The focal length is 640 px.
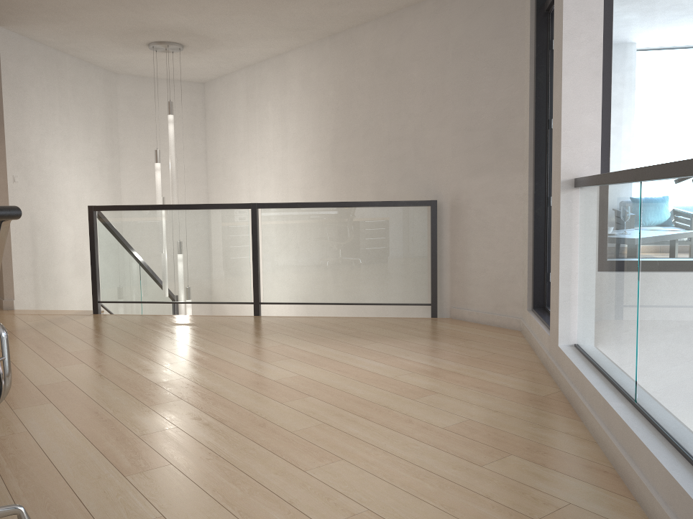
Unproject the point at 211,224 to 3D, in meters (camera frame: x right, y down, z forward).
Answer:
(-1.20, -0.31, 5.66)

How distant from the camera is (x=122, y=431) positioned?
110 inches

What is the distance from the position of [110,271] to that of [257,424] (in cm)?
352

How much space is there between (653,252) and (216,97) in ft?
24.0

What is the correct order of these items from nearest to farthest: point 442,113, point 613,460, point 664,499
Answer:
point 664,499 → point 613,460 → point 442,113

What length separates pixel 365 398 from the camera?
3.23 meters

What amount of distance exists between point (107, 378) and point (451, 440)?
207 centimetres

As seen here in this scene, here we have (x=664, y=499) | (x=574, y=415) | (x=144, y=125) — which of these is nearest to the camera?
(x=664, y=499)

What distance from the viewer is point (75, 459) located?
248 cm

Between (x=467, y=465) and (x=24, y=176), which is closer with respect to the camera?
(x=467, y=465)

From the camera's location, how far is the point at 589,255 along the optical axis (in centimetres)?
316

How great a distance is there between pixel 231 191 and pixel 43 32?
2985 mm

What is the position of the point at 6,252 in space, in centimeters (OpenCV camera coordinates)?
(-329, -7, 614)

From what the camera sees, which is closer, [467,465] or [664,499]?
[664,499]

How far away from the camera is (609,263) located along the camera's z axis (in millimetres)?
2790

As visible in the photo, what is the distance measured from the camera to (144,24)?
597 centimetres

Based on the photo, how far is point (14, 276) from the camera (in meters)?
6.18

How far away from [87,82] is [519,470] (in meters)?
6.95

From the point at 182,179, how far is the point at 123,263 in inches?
127

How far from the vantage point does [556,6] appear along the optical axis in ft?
11.5

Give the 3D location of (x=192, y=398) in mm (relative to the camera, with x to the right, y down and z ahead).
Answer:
(-792, 713, 3267)

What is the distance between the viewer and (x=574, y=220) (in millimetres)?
3393

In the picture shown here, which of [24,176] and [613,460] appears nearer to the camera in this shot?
[613,460]
